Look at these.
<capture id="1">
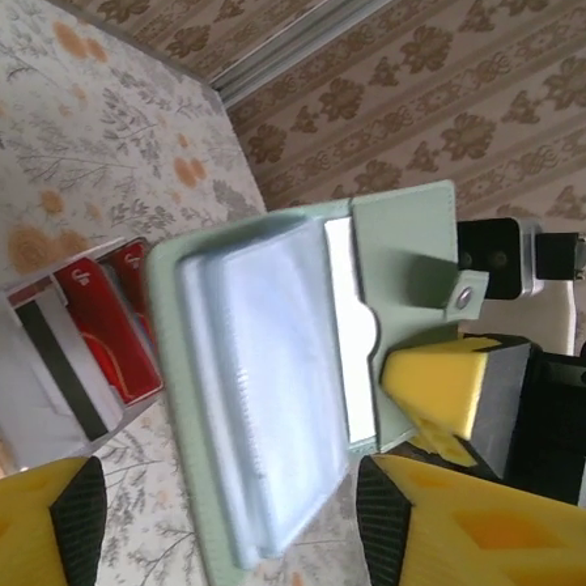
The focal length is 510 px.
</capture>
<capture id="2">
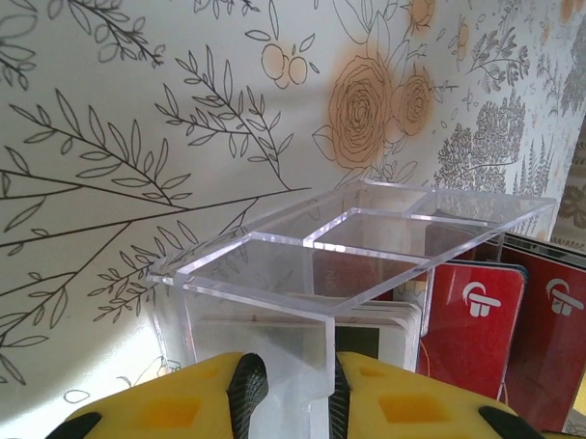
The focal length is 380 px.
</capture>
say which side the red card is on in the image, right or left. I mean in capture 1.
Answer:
Left
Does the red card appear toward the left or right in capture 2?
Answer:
Right
